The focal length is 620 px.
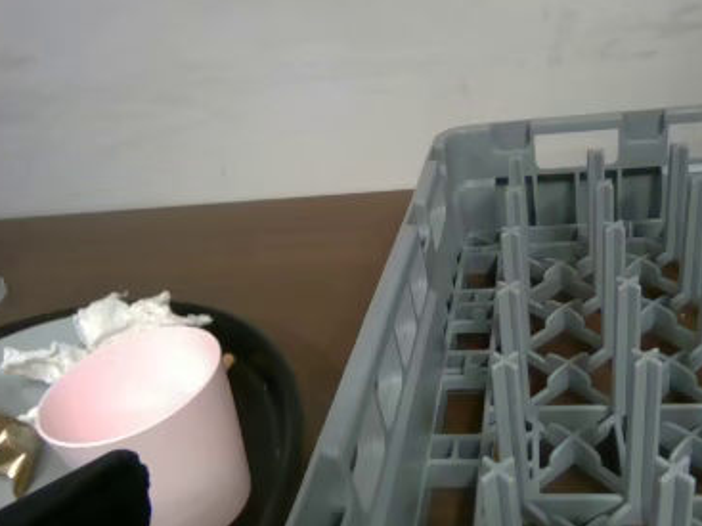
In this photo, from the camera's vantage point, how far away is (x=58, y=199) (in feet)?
2.510

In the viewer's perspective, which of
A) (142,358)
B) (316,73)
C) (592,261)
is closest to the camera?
(142,358)

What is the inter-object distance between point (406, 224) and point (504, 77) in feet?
0.989

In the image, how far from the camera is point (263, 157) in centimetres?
67.2

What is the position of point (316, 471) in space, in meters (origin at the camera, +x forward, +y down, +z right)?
(0.201, 0.066, -0.010)

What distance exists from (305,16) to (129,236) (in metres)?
0.284

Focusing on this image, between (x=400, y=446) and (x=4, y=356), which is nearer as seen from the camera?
(x=400, y=446)

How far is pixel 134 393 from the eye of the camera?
32.0 cm

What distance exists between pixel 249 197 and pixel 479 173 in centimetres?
30.9

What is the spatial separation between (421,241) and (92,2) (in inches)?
18.77

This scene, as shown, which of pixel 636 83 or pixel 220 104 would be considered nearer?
pixel 636 83

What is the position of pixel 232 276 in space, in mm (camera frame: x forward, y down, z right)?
(550, 11, -98)

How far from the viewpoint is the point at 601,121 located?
1.457 ft

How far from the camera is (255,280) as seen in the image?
0.538m

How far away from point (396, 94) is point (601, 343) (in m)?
0.347

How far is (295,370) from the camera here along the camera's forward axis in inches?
16.43

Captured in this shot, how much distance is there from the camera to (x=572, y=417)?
30.4 cm

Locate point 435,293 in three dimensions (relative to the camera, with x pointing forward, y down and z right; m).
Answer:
(0.355, 0.018, 0.049)

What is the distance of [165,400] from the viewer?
322 millimetres

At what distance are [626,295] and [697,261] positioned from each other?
0.486 ft

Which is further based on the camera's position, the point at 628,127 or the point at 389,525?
the point at 628,127

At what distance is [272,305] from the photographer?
49.5cm

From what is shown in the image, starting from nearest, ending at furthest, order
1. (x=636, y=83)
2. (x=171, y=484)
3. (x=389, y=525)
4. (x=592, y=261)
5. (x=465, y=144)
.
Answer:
(x=389, y=525)
(x=171, y=484)
(x=592, y=261)
(x=465, y=144)
(x=636, y=83)
